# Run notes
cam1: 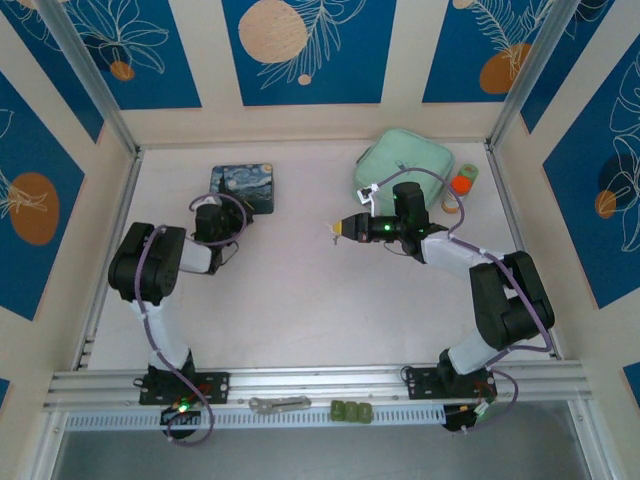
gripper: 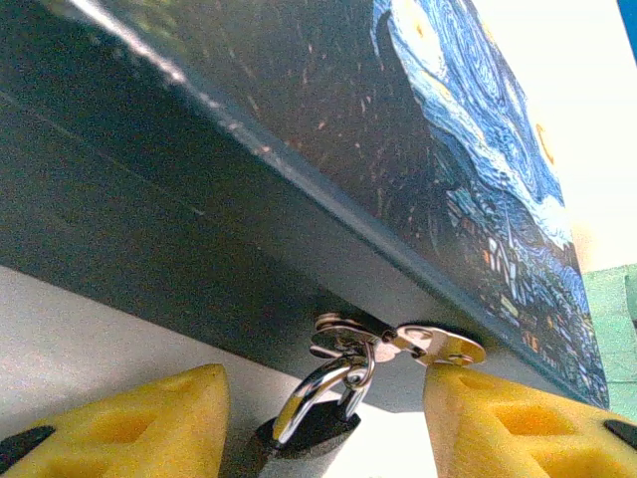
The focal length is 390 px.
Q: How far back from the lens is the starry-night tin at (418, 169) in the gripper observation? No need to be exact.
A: Somewhere near 7 centimeters.
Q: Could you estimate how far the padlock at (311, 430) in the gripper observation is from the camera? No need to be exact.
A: It's roughly 9 centimeters from the lens.
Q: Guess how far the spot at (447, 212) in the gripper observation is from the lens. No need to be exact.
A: It's 8 centimeters away.
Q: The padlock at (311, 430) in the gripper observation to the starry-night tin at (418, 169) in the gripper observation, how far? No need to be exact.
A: I get 6 centimeters.
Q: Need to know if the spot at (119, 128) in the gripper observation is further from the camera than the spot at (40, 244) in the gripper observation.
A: no
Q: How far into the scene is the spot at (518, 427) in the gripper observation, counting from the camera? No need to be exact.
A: About 7 centimeters.
